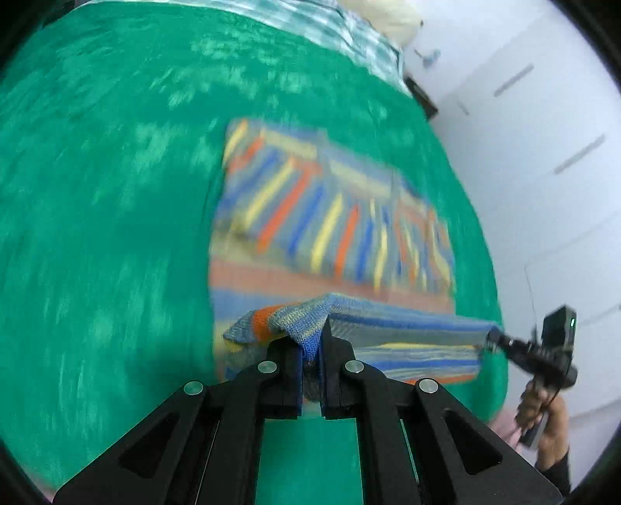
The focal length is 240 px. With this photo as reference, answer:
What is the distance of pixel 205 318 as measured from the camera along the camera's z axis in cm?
17.5

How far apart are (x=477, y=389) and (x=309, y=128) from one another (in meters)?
0.55

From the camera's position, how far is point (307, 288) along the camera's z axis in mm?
230

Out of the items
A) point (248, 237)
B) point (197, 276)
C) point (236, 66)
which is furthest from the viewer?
point (236, 66)

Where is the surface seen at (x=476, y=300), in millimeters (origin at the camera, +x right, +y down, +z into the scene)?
(363, 95, 416)

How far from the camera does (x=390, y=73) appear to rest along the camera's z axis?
35.15 inches

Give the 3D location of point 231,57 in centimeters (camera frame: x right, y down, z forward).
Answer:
(-14.9, -38.8, 32.7)

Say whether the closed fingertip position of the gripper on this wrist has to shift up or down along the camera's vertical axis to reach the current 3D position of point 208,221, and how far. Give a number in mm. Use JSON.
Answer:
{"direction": "up", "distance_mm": 67}

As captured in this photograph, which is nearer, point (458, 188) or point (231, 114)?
point (231, 114)

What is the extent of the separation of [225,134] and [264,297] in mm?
197

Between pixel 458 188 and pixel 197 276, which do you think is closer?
pixel 197 276

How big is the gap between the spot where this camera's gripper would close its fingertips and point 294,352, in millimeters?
44

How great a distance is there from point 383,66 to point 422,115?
409mm

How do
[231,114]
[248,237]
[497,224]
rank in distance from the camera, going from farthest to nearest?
[497,224]
[231,114]
[248,237]

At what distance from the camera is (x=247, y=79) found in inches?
12.49

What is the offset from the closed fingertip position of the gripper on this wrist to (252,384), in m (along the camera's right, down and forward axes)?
(-0.017, 0.006, -0.064)

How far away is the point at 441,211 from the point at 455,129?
5.057 feet

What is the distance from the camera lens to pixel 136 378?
5.03 inches

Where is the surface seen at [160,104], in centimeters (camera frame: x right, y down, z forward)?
(-19.0, -19.5, 21.7)

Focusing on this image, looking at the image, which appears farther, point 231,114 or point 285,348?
point 231,114

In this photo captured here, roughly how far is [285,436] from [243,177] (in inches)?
10.09

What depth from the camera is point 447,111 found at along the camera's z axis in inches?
57.34

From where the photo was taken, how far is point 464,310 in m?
0.38

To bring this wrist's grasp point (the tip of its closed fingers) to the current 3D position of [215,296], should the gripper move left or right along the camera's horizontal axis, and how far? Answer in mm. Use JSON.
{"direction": "left", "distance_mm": 75}

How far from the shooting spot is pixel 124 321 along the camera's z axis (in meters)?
0.14

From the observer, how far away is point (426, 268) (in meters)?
0.35

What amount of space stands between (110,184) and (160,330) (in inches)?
5.75
